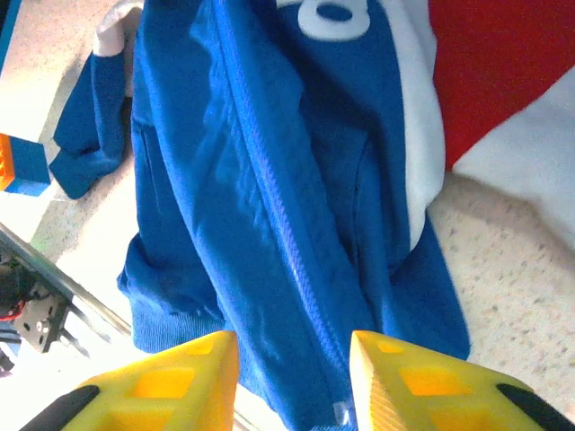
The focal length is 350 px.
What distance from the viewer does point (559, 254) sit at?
17.9 cm

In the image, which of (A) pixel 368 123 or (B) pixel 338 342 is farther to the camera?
(A) pixel 368 123

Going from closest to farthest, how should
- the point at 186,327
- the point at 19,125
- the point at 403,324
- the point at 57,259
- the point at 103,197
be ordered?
the point at 403,324, the point at 186,327, the point at 103,197, the point at 57,259, the point at 19,125

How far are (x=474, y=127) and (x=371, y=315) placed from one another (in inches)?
4.30

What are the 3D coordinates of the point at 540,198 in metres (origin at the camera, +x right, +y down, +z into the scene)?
(0.119, -0.010, 0.165)

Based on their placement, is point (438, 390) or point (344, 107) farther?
point (344, 107)

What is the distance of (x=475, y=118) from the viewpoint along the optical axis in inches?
7.08

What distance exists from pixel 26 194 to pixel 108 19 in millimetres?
283

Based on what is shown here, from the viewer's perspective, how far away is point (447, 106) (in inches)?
7.08

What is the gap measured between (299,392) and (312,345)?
2.0 cm

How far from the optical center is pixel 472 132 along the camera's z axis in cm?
17.9

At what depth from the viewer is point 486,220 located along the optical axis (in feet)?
0.647

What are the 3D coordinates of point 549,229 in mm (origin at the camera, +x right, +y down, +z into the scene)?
(137, 5, 183)

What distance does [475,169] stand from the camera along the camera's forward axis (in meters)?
0.178

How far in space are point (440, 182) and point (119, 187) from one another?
0.309 meters

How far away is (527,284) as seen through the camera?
0.605ft

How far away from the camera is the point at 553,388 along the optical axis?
0.571ft
